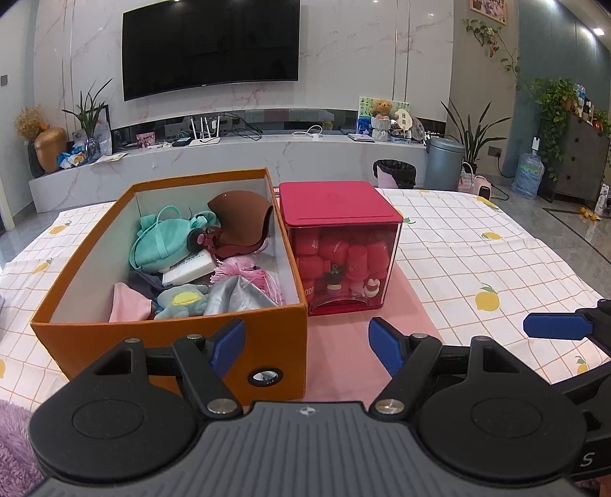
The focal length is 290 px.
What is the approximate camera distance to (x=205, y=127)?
5.508 feet

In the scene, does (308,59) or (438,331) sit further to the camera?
(308,59)

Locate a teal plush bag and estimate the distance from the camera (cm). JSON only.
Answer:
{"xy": [160, 244], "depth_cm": 32.0}

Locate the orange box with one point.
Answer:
(166, 341)

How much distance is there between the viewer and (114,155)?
1.594m

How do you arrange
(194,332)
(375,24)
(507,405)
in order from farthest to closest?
(375,24) > (194,332) > (507,405)

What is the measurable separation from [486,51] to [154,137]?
2648mm

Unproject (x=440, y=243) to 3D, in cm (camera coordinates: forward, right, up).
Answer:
(45.2, 23.0, 1.9)

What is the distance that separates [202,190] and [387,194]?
15.75 inches

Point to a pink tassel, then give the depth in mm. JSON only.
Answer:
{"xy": [248, 273], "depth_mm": 315}

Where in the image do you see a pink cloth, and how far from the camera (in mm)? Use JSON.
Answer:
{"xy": [129, 307], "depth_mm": 258}

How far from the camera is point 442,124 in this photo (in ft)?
6.096

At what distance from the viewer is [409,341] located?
0.097 meters

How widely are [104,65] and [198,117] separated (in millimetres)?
903

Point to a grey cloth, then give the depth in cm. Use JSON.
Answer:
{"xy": [237, 298], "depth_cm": 27.4}

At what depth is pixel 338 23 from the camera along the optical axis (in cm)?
140.6

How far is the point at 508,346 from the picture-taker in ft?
0.866

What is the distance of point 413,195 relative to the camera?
0.615m

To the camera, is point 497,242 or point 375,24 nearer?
point 497,242

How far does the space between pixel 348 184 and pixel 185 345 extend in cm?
29.7

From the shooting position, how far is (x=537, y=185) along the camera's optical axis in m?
1.903

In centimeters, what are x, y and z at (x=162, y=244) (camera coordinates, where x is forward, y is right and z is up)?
(32.0, -17.7, 1.2)
